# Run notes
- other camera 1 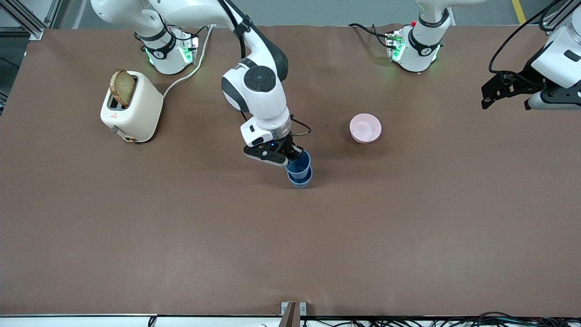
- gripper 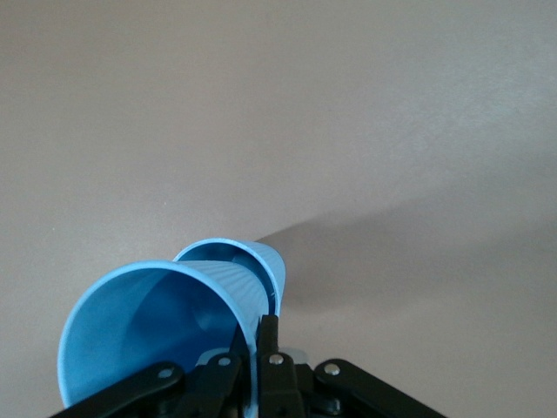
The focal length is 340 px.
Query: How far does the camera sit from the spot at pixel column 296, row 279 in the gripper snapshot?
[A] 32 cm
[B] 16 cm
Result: A
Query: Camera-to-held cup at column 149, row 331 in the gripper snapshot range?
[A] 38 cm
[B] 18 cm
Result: B
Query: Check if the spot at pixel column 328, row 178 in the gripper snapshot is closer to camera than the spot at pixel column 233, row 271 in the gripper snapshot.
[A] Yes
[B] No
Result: B
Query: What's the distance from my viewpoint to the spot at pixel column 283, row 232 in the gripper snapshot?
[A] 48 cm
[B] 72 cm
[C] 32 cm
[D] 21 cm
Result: C
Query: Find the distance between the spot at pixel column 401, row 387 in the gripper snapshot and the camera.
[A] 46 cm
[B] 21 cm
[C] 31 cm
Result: C
